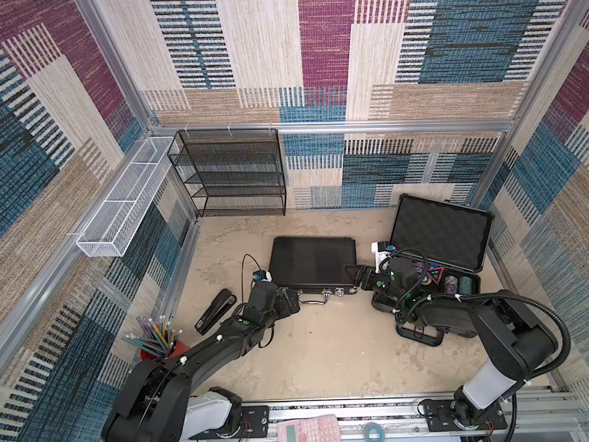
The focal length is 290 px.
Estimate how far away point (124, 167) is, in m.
0.807
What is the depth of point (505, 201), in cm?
104.2
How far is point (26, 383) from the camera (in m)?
0.556
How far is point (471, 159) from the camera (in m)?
1.095
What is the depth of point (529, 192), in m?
0.920
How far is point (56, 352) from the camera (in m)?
0.620
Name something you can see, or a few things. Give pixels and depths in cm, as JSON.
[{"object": "pink calculator", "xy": [304, 439], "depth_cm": 71.2}, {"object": "red pencil cup", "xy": [153, 333], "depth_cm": 77.1}, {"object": "white wire mesh basket", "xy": [110, 230], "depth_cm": 71.9}, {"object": "blue tape roll", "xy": [369, 427], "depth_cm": 73.1}, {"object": "black wire mesh shelf", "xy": [226, 172], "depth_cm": 111.8}]
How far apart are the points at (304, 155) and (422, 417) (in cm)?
89.9
